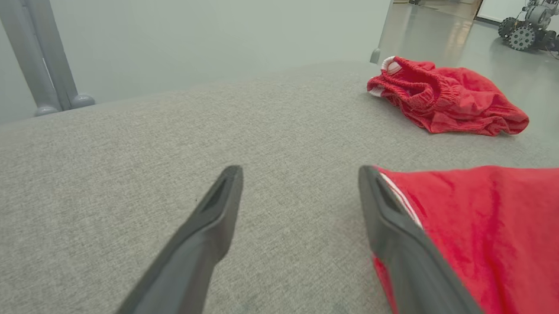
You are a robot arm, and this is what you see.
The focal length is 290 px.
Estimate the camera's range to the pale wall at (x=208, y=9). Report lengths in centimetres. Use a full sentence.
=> Seen from the camera, the pale wall at (x=208, y=9) lies at a depth of 64.3 centimetres.
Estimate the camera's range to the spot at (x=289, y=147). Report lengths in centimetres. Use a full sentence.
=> Seen from the camera, the spot at (x=289, y=147) lies at a depth of 26.2 centimetres.
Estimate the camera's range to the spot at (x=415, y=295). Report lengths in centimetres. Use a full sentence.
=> Seen from the camera, the spot at (x=415, y=295) lies at a depth of 6.5 centimetres.
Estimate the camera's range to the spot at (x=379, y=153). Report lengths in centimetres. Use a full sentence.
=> Seen from the camera, the spot at (x=379, y=153) lies at a depth of 27.1 centimetres.
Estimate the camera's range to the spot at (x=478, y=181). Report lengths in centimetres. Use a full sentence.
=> Seen from the camera, the spot at (x=478, y=181) lies at a depth of 18.8 centimetres.
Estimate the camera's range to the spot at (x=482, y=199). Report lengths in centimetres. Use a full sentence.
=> Seen from the camera, the spot at (x=482, y=199) lies at a depth of 18.0 centimetres.
